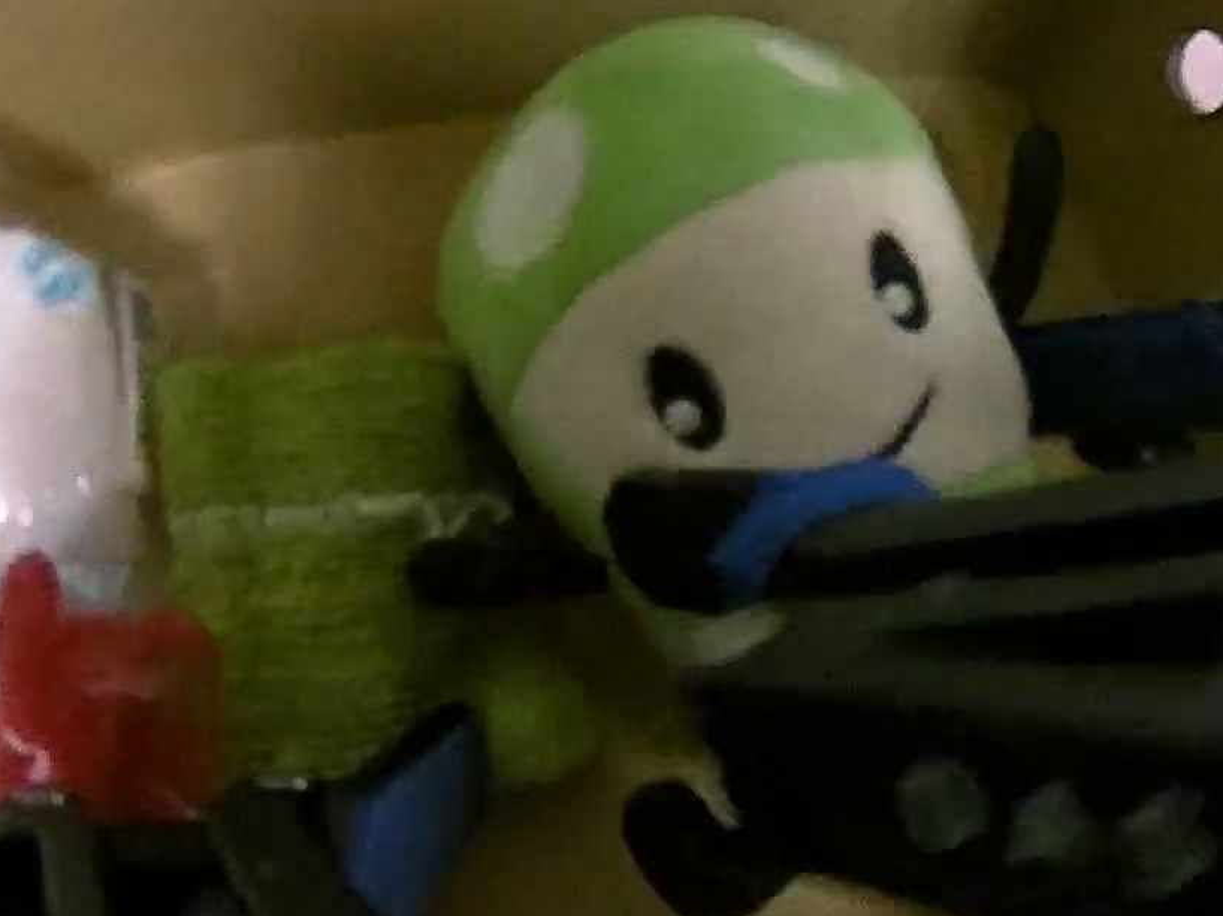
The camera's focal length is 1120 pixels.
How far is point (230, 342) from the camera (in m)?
0.182
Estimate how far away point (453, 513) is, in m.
0.168
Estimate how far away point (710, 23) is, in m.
0.162
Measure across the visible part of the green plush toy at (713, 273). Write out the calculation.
Actual size: about 7.9 cm
Edge pixels: (445, 319), (966, 231)
Size in pixels = sqrt((966 - 445)^2 + (319 - 231)^2) = 528 px
